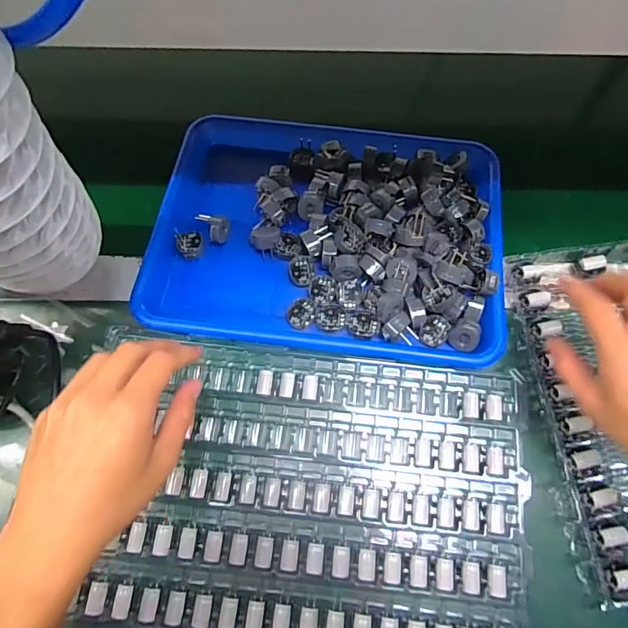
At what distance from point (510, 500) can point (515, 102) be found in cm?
77.8

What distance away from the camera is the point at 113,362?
0.290m

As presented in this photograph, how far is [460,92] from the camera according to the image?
92.1 centimetres

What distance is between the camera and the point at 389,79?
967 millimetres

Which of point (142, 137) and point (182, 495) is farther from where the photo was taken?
point (142, 137)

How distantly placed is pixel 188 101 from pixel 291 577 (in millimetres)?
811

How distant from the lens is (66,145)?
0.726m

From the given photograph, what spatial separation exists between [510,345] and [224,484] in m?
0.276

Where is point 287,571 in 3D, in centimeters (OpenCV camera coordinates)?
(-2.0, 19.5, 36.0)

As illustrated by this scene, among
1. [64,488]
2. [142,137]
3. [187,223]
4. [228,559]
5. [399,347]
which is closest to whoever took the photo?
[64,488]

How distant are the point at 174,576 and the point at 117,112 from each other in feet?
2.347

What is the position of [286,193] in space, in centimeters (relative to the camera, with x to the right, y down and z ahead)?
(-2.7, -12.0, 45.5)

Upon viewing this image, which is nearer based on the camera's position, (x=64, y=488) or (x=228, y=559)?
(x=64, y=488)

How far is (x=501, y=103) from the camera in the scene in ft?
2.880

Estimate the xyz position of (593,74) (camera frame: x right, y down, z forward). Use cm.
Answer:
(47.4, -40.8, 75.0)

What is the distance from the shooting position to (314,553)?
363 millimetres

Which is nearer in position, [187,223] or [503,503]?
[503,503]

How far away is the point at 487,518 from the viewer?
1.204ft

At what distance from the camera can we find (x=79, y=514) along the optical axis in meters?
0.252

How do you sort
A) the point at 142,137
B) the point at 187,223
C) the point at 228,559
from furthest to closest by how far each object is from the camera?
the point at 142,137 > the point at 187,223 > the point at 228,559

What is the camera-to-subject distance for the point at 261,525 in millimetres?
371

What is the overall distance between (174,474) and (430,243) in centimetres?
29.7

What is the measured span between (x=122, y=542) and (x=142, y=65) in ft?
2.381
